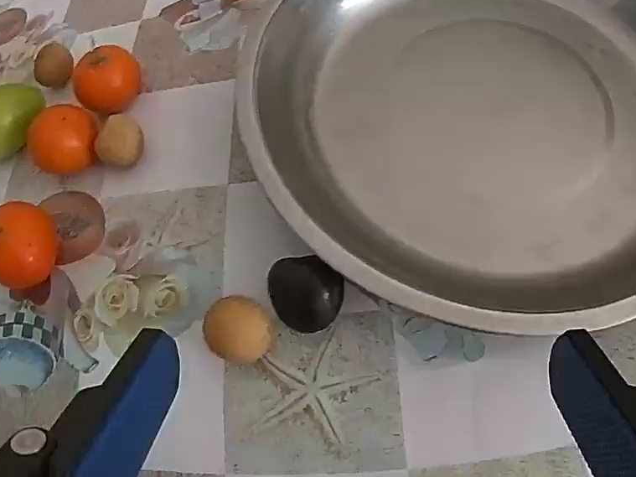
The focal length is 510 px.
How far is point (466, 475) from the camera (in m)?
0.161
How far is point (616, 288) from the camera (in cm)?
17.2
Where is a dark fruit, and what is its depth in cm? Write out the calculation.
Location: (304, 287)
Edges: (305, 256), (305, 332)
Size in the image = 332 - 256 = 76 px
True size ~ 2.8 cm
Depth = focal length * true size / size in the image = 510 * 2.8 / 76 = 18.8 cm
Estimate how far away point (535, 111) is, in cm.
23.4
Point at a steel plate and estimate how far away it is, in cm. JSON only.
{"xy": [486, 116], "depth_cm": 23.3}
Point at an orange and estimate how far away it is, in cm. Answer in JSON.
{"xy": [109, 79], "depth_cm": 22.8}
